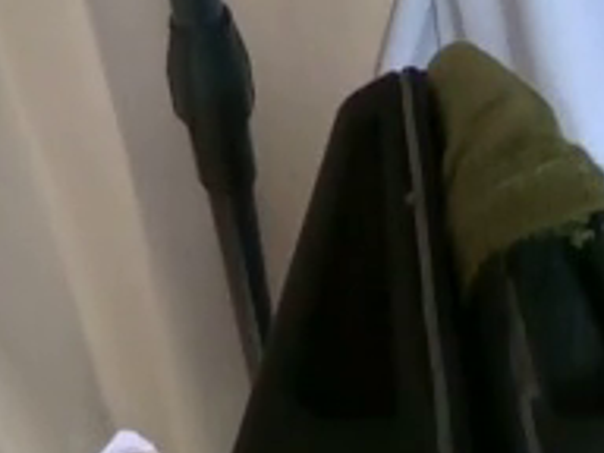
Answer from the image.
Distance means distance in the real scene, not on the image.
point-to-point distance the point at column 177, row 426–the point at column 482, row 202 ... 111 cm
3D dist the point at column 136, row 114 to the point at column 124, row 404 ... 53 cm
lens-to-point at column 114, row 199 distance ... 86 cm
deeper object, the point at column 309, row 64 vs the point at column 482, row 202 ... the point at column 309, row 64
depth of the point at column 124, row 404 ... 122 cm
farther of the point at column 438, row 92 and the point at column 177, row 426 ... the point at column 177, row 426
